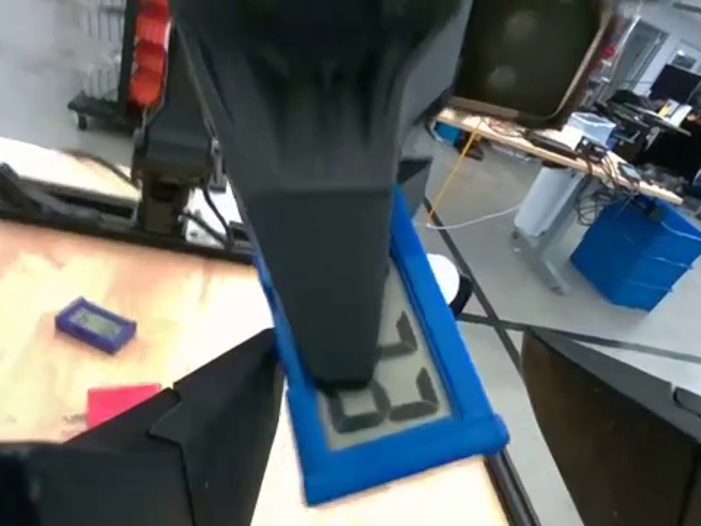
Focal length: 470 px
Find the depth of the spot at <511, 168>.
4.849 m.

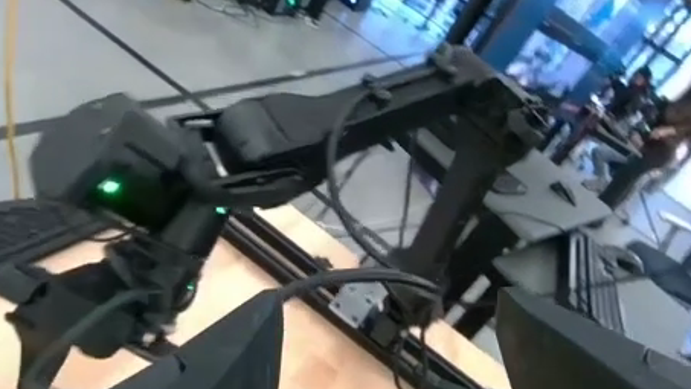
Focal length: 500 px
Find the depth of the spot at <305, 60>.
4.427 m.

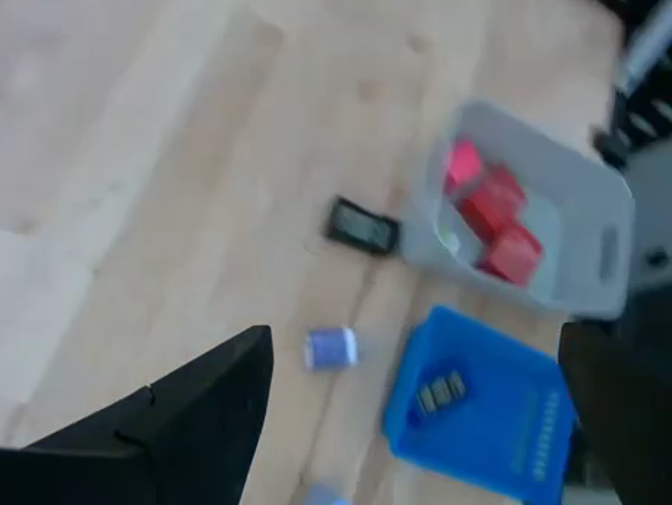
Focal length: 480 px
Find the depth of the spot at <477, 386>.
0.407 m.

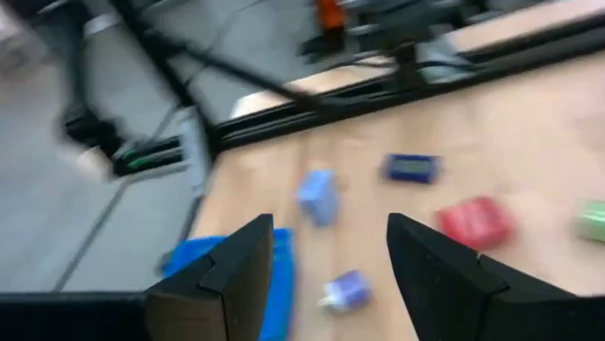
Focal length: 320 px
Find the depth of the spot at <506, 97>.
0.446 m.

